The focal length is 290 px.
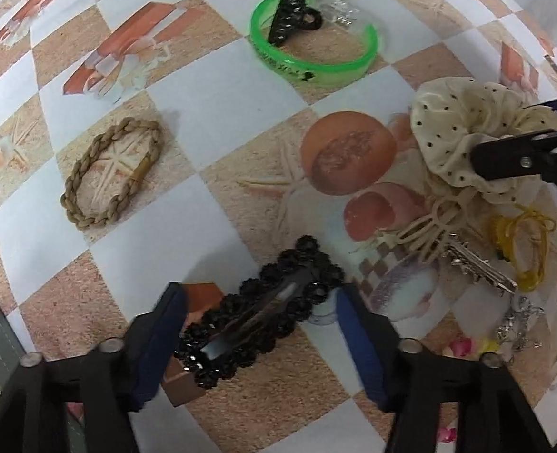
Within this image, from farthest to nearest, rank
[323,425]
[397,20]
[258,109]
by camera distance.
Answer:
[397,20] > [258,109] > [323,425]

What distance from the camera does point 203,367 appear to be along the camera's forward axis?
0.368ft

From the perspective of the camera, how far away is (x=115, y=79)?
13.9 cm

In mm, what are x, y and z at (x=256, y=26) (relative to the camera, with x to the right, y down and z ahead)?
(-11, -112, 137)

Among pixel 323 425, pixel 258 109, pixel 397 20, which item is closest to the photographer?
pixel 323 425

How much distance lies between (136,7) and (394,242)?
0.231m

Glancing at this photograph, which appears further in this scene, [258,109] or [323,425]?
[258,109]

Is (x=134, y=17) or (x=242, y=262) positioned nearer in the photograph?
(x=242, y=262)

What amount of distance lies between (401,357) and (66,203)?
15.8 centimetres

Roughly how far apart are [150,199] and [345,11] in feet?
0.576

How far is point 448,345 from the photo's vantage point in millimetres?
124

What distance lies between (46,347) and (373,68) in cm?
24.4

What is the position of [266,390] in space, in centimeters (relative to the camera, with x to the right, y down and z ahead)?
(-0.4, 7.4, 11.7)

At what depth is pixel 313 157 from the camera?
137mm

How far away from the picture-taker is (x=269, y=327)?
11.7 centimetres

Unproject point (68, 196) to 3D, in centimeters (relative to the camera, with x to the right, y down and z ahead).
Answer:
(-10.7, -1.4, 12.2)

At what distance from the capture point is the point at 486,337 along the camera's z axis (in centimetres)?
12.6

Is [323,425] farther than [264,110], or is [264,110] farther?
[264,110]

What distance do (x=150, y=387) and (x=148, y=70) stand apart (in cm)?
16.0

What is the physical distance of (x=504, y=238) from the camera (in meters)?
0.130

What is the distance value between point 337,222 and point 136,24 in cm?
18.4

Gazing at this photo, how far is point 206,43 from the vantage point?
5.77 inches

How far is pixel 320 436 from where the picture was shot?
113mm
